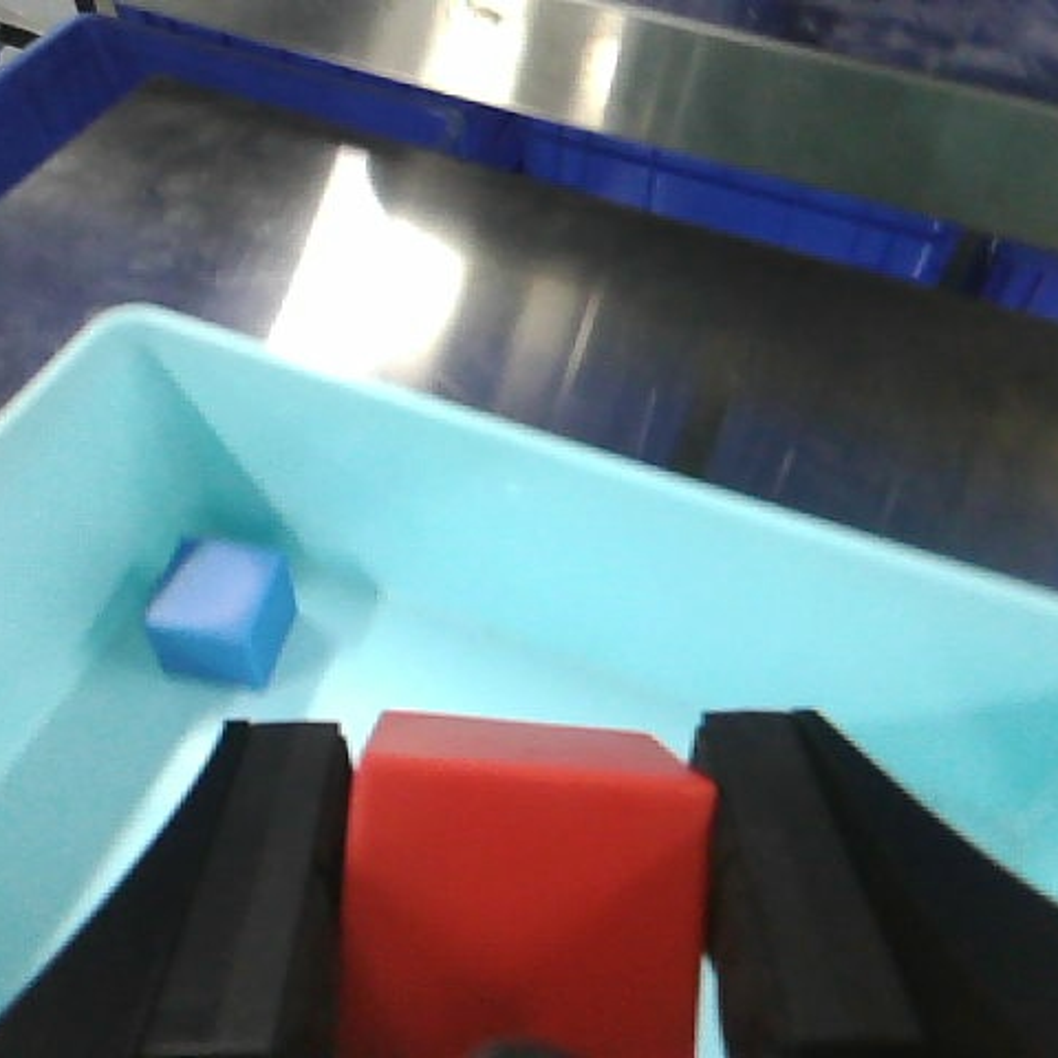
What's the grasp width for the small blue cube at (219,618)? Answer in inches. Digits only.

1.9

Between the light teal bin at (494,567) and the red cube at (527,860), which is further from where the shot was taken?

light teal bin

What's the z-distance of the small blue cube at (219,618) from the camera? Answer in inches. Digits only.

13.3

